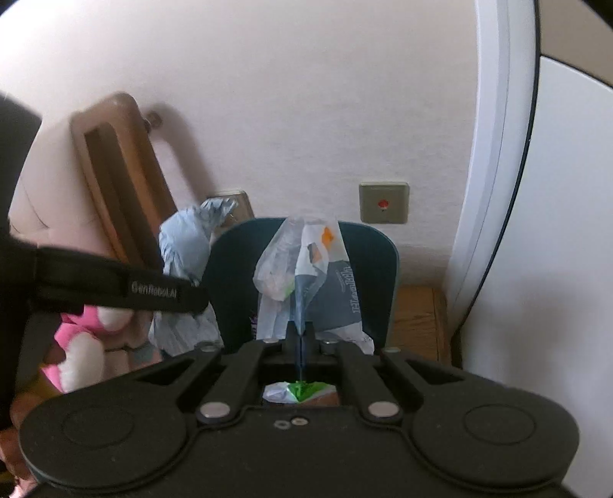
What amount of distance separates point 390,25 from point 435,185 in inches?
10.01

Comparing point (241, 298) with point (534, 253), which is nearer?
point (534, 253)

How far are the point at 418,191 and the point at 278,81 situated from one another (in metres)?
0.274

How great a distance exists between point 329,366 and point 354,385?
0.024 m

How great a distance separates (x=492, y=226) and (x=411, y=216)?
0.145 m

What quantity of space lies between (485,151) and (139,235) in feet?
2.030

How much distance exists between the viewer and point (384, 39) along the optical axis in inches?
10.82

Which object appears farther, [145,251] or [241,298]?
[145,251]

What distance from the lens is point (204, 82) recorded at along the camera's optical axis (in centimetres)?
36.2

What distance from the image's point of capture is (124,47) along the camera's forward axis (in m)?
0.308

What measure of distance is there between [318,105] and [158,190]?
28.7 cm

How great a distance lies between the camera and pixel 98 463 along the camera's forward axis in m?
0.031

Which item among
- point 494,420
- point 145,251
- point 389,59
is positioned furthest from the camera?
point 145,251

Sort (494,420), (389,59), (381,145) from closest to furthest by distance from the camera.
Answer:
(494,420), (389,59), (381,145)

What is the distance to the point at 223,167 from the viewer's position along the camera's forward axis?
18.76 inches

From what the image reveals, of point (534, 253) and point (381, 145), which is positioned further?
point (381, 145)

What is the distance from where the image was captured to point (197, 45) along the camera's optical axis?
314mm

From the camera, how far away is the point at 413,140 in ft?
1.228

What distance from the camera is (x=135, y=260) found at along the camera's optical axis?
1.733ft

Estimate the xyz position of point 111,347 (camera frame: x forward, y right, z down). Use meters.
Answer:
(0.442, -0.360, 0.168)

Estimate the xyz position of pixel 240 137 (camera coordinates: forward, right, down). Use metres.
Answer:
(0.432, -0.096, -0.199)

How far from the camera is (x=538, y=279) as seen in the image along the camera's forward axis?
0.247 meters

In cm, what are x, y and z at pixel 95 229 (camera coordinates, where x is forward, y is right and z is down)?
(43.4, -38.0, -5.6)
